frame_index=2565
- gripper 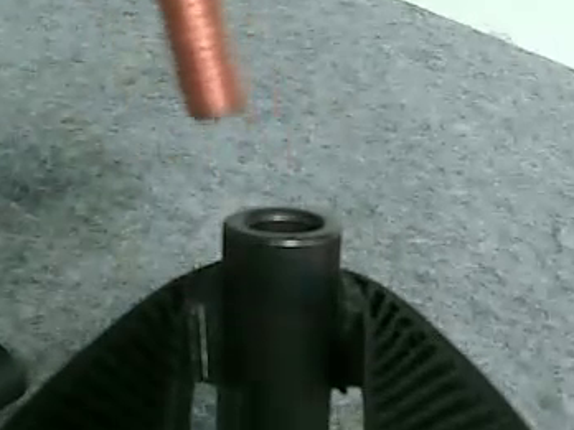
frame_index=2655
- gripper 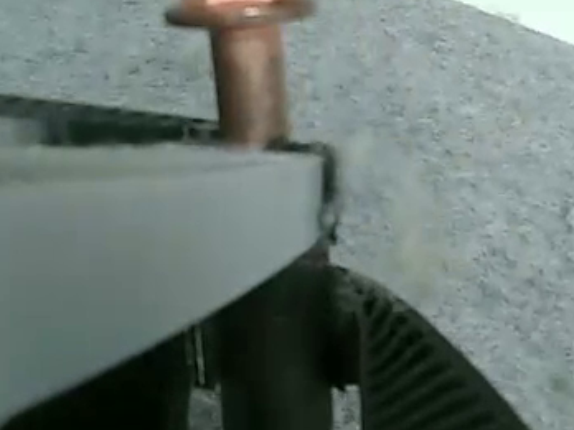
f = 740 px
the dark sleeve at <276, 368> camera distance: 11.7 cm.
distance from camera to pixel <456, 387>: 9.9 cm.
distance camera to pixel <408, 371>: 10.4 cm.
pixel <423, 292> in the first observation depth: 28.5 cm.
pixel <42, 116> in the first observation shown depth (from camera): 33.7 cm.
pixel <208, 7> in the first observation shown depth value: 10.0 cm.
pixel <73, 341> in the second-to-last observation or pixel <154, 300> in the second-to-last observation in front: Pixel <154, 300> in the second-to-last observation.
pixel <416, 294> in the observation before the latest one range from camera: 28.4 cm.
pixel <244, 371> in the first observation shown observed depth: 11.9 cm.
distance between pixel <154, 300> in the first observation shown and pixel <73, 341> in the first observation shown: 14.4 cm.
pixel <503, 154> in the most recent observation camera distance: 35.0 cm.
